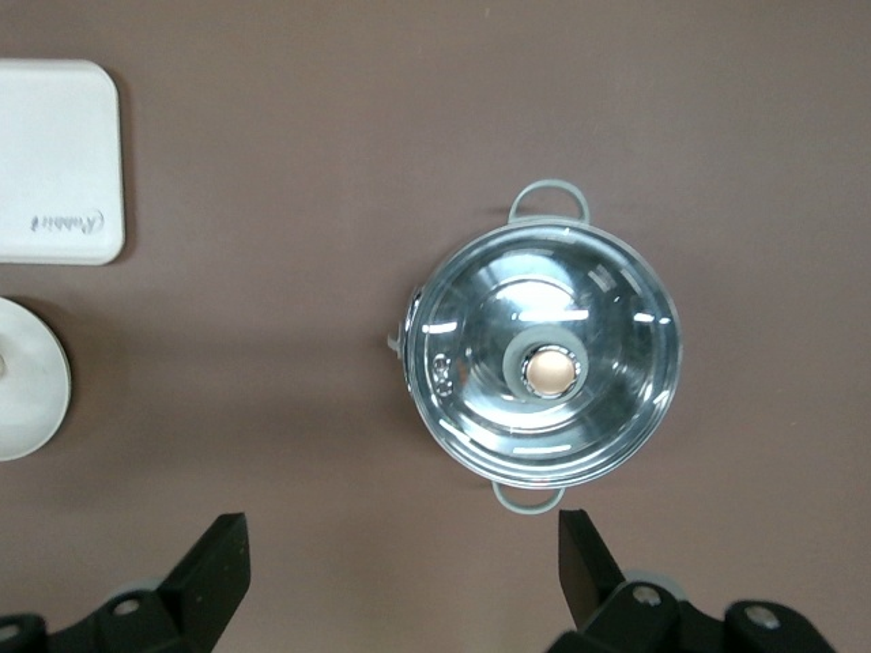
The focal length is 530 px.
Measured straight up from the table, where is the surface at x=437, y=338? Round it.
about 11cm
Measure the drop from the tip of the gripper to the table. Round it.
about 44cm
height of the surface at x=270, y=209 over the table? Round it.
about 0cm
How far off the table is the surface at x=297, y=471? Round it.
about 0cm
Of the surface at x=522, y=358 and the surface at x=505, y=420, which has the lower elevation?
the surface at x=505, y=420
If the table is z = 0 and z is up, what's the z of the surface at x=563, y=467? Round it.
about 12cm
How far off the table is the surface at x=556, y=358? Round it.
about 18cm
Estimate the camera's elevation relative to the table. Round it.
about 60cm
